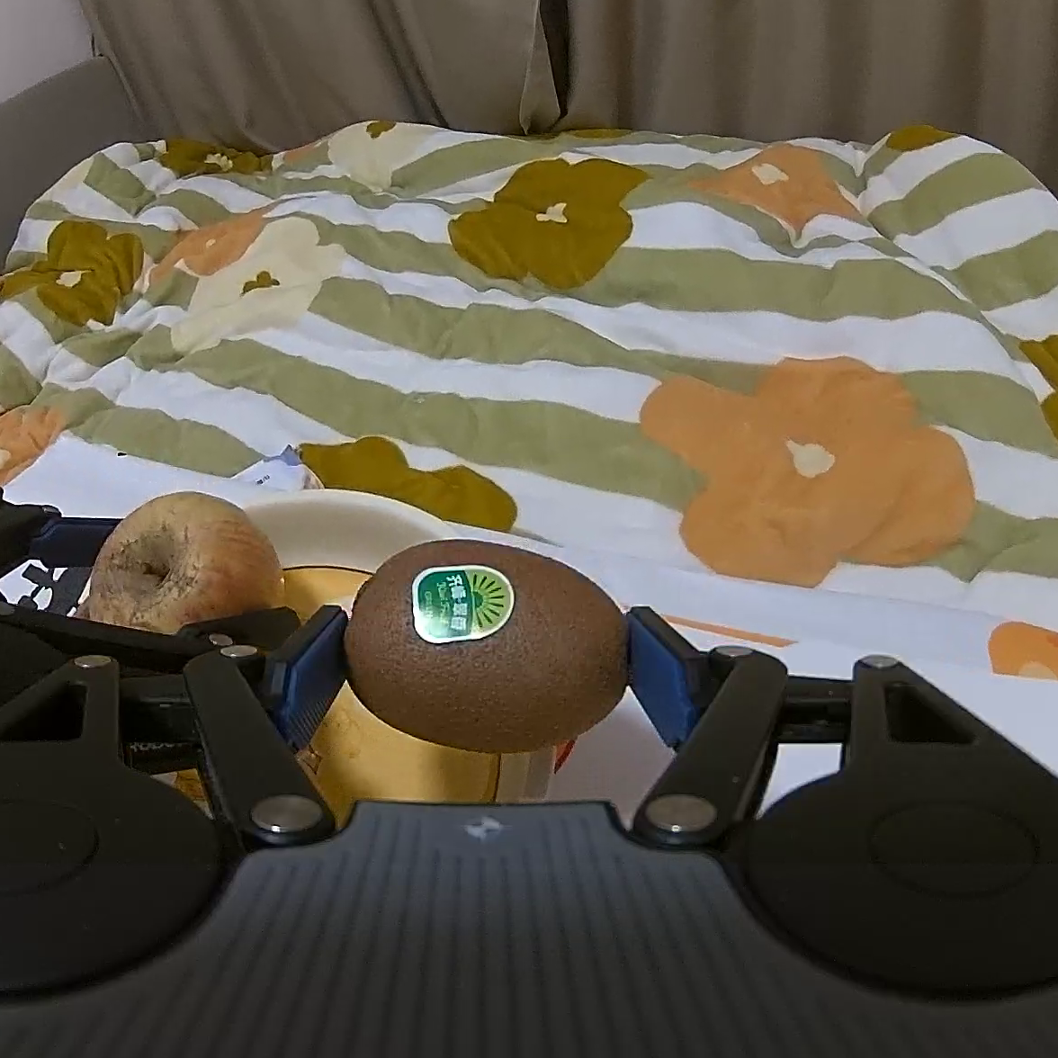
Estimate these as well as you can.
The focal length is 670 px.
Q1. Determine whether the kiwi at (512, 671) is narrower than 0.022 m.
A1. no

Q2. Need the closer of the apple at (187, 558) and the kiwi at (512, 671) to the camera.
A2. the kiwi

